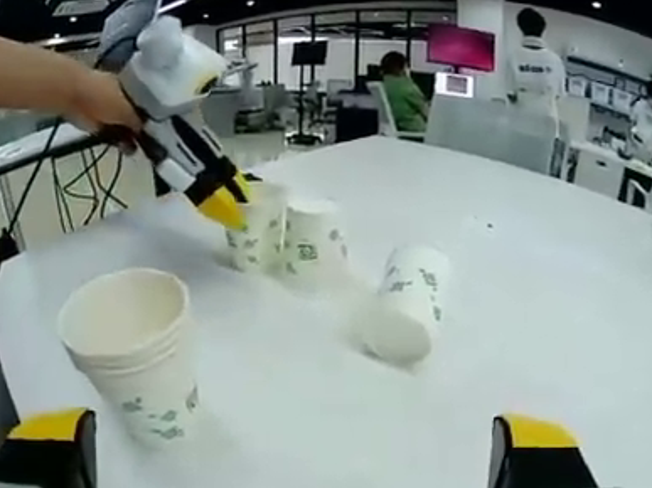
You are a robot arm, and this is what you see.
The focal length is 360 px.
how far away is the surface at column 314, row 137 from the camera in this shot
No need to be exact. Don't use digits. Four hundred sixty-five centimetres.
Compute the depth of the surface at column 368, row 406 in camera coordinates. No need to be exact. Don't use digits. Twenty-three centimetres.
Which is farther out, the surface at column 455, row 147 or the surface at column 270, row 201? The surface at column 455, row 147.
Next, the distance between the surface at column 159, row 291 and the surface at column 368, row 406. No need to be exact. Don't use digits. Sixteen centimetres.
From this vantage point, how far off is the surface at column 159, row 291? No need to be exact. Don't use digits. Eighteen centimetres.
How far off is the surface at column 290, row 372 from whoever took this picture? No need to be exact. Don't use digits. Twenty-six centimetres.
Range to the surface at column 523, row 391? No need to be exact. Don't use digits. Twenty-four centimetres.
